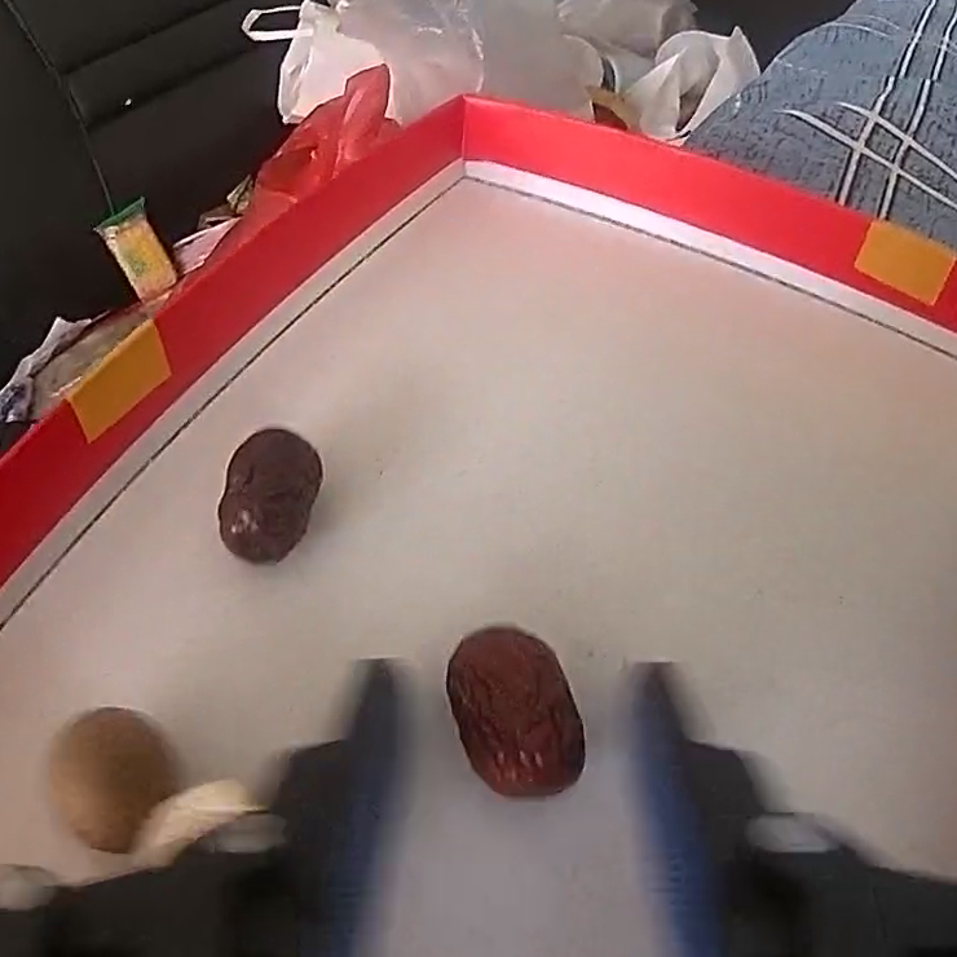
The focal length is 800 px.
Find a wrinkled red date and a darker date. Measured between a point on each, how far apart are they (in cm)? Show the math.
Wrinkled red date: pixel (516, 731), depth ≈ 11.2 cm
Darker date: pixel (270, 495), depth ≈ 13.9 cm
Gap in the image plane ≈ 5.5 cm
Depth gap = 13.9 - 11.2 = 2.7 cm
Distance = sqrt(gap in the image plane^2 + depth gap^2) = sqrt(5.5^2 + 2.7^2) = 6.1 cm
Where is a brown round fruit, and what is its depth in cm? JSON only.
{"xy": [113, 774], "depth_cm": 10.0}
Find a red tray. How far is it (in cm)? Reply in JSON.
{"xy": [785, 211], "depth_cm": 19.0}
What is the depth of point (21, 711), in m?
0.122
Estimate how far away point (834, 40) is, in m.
0.321
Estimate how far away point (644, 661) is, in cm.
13.6
